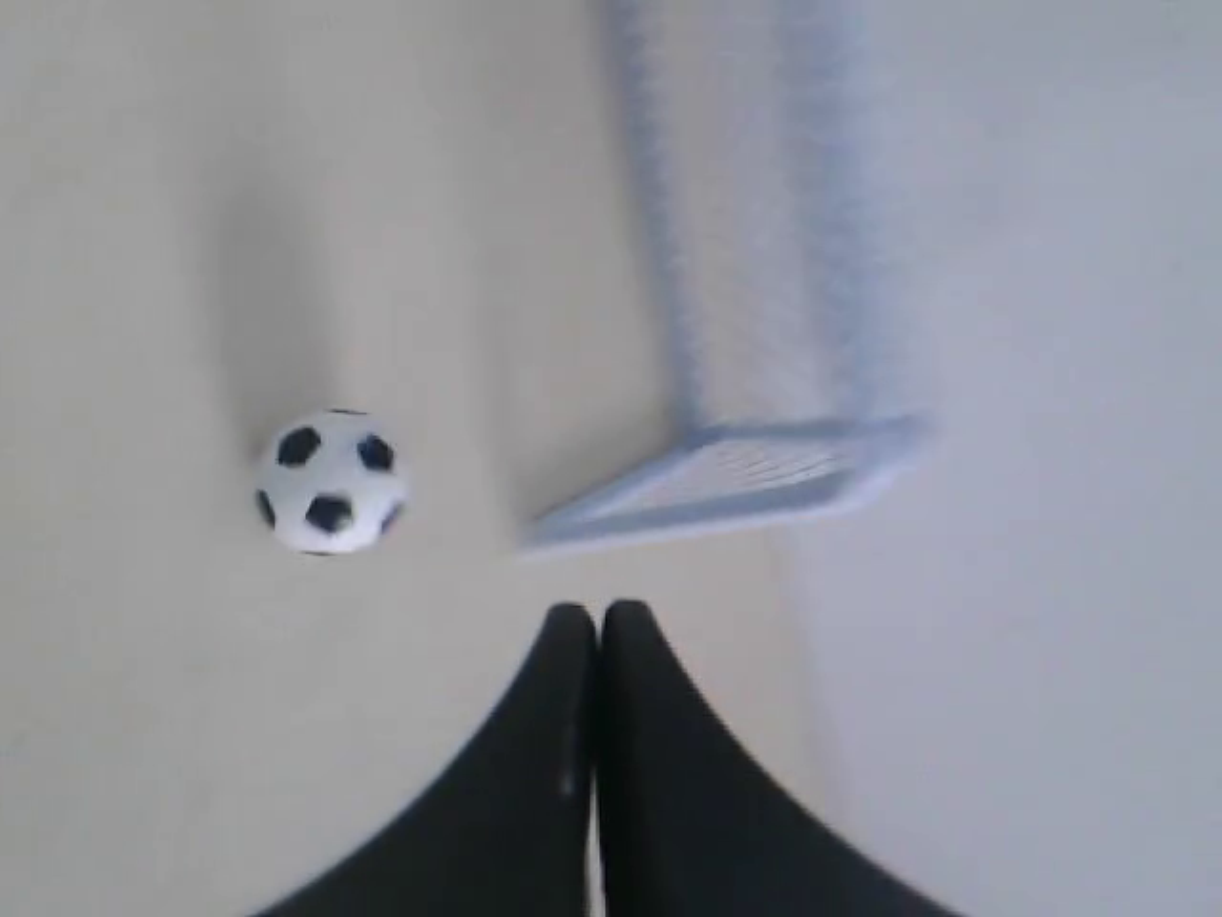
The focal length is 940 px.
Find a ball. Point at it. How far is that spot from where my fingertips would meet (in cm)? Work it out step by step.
Where the fingertips would meet: at (603, 669), depth ~ 12.0 cm
Ball: at (329, 484), depth ~ 24.3 cm
Forward = object depth - fingertip depth = 24.3 - 12.0 = 12.3 cm
Right of the fingertips ~ -7.1 cm
Down from the fingertips ~ -1.5 cm
Straight-line distance = sqrt(forward**2 + right**2 + down**2) = sqrt(12.3**2 + (-7.1)**2 + (-1.5)**2) = 14.3 cm
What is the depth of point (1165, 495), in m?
0.283
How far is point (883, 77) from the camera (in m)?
0.326
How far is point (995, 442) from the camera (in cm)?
32.0
